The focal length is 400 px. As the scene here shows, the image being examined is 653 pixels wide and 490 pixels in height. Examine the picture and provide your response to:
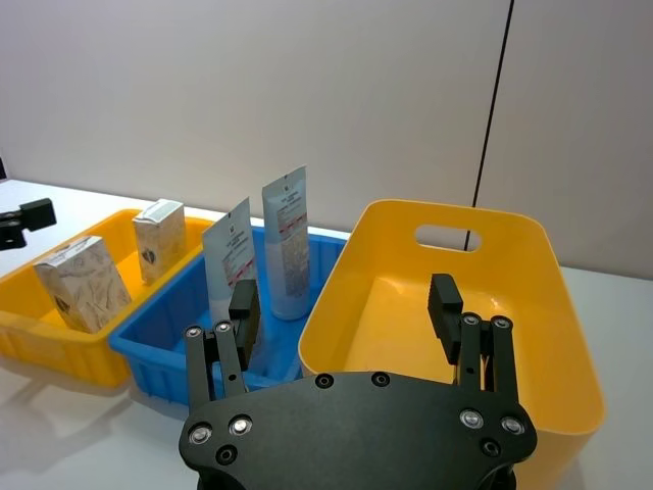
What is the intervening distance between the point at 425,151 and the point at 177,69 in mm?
401

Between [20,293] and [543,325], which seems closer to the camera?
[543,325]

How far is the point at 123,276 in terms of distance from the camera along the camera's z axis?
1.755 ft

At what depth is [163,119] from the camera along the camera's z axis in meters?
0.670

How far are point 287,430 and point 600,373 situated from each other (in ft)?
1.442

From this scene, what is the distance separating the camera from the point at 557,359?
1.074 ft

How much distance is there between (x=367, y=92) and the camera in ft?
1.827

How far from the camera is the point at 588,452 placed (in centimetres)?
34.6

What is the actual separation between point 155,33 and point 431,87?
1.366 feet

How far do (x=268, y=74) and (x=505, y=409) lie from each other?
1.873 ft

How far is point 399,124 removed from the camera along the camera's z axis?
0.567 meters

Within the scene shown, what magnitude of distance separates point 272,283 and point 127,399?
0.586 feet

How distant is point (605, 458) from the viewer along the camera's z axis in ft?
1.121

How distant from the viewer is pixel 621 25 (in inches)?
17.45

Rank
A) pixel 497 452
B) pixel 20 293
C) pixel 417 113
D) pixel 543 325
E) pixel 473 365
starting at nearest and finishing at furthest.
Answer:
pixel 497 452 → pixel 473 365 → pixel 543 325 → pixel 20 293 → pixel 417 113

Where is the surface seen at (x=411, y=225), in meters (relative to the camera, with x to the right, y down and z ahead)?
(0.105, -0.023, 0.505)

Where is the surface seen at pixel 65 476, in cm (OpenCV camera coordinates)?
(-21.3, 18.9, 32.2)

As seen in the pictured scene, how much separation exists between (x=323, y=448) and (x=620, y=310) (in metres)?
0.548

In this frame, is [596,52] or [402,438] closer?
[402,438]

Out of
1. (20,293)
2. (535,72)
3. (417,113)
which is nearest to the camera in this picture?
(20,293)

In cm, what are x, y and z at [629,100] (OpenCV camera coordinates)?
(36.1, -17.1, 47.6)

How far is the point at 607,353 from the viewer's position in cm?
44.3
